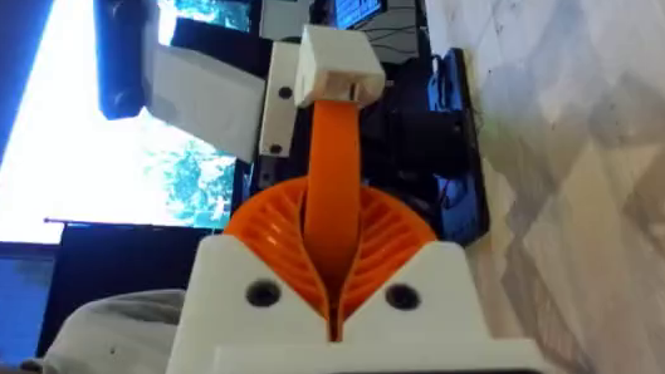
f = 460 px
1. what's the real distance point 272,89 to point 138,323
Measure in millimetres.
Approx. 878 mm.
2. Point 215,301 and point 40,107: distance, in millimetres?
Approx. 2660 mm.
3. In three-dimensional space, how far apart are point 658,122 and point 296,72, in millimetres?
Approx. 187 mm.
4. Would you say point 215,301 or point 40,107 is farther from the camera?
Point 40,107.
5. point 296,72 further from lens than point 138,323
No.
